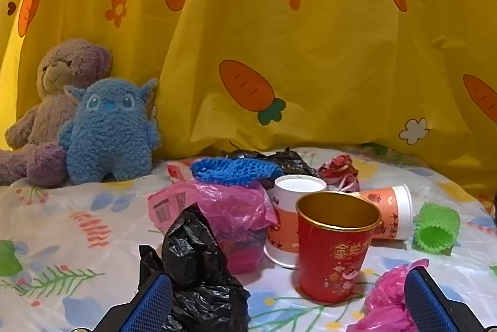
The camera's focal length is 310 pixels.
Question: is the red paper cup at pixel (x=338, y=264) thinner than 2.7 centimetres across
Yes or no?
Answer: no

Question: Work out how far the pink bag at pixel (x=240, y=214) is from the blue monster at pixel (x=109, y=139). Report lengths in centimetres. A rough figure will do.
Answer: roughly 37 centimetres

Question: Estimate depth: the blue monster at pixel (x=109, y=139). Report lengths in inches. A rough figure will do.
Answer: roughly 18 inches

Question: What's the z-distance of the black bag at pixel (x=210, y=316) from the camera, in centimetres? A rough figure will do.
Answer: roughly 19 centimetres

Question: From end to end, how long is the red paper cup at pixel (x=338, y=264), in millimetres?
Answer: roughly 100 millimetres

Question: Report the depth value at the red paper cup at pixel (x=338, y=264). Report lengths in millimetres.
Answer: roughly 239 millimetres

